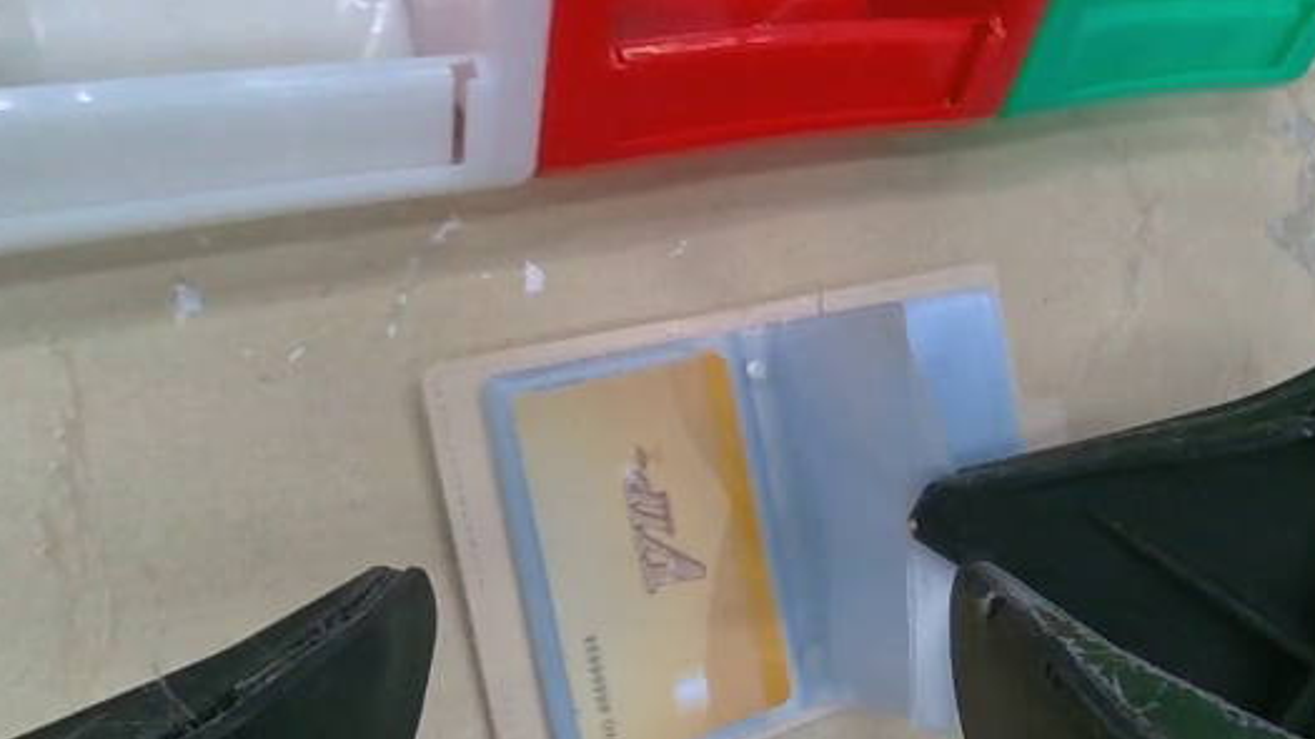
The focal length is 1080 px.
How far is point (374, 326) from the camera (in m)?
0.227
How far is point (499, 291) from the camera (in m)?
0.240
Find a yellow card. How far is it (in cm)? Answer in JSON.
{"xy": [634, 449], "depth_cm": 25.2}
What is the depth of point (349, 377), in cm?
22.4
